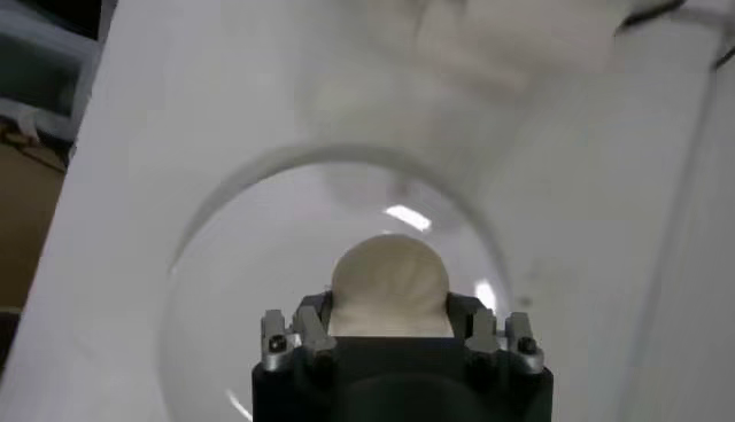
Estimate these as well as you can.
What's the distance from my viewpoint to the point at <442, 213>?
A: 0.81 metres
B: 1.72 metres
C: 3.69 metres
D: 0.38 metres
D: 0.38 metres

Hey, which is nearer the camera, the point at <39, 79> or the point at <697, 120>?
A: the point at <39, 79>
B: the point at <697, 120>
B: the point at <697, 120>

What's the 3D distance the point at <247, 391> to the point at <23, 223>?
A: 1.47 metres
B: 0.52 metres
C: 0.87 metres
D: 2.48 metres
C: 0.87 metres

